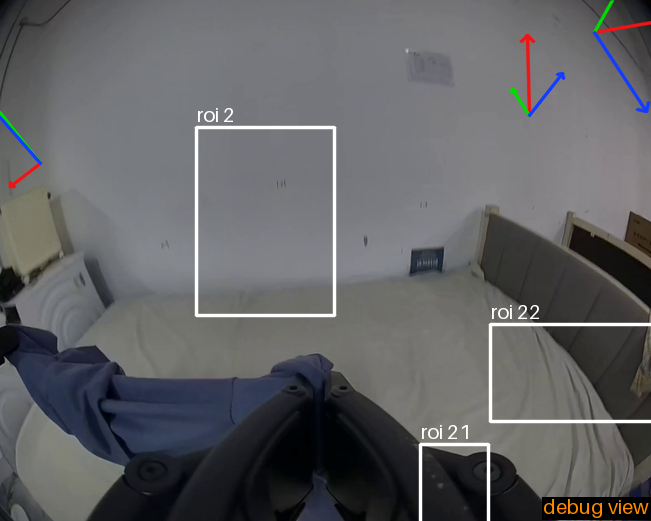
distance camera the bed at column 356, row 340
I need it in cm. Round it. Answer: 69
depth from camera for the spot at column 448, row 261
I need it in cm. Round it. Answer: 108
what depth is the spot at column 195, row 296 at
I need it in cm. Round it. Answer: 99
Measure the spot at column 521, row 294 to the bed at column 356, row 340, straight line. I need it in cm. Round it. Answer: 66
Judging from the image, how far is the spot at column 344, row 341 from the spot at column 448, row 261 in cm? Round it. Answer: 72
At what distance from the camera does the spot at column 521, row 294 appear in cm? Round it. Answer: 68
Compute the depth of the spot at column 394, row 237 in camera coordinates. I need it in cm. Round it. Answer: 103
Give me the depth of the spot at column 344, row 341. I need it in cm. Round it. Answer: 69
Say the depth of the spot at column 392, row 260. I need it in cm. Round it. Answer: 107
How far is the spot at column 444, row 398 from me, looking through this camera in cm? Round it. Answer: 46
